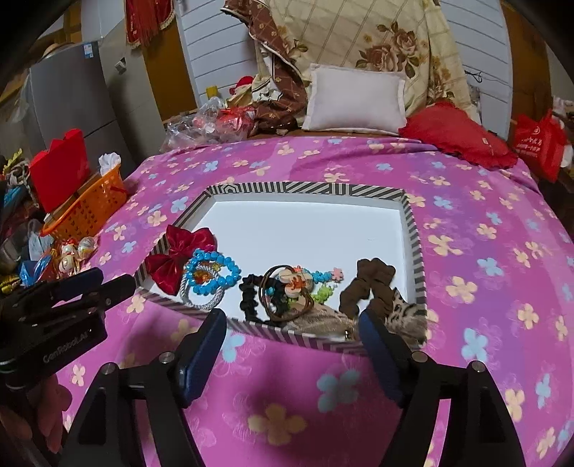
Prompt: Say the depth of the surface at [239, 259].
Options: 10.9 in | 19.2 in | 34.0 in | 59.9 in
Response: 10.9 in

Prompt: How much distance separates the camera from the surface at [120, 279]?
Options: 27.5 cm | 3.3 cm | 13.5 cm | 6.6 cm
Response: 13.5 cm

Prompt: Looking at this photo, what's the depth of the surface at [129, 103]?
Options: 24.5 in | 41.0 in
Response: 41.0 in

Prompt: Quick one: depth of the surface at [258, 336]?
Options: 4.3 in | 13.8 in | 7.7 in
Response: 7.7 in

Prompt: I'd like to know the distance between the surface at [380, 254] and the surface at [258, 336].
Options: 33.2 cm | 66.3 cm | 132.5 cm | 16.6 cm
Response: 16.6 cm

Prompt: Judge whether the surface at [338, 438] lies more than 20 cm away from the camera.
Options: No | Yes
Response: No

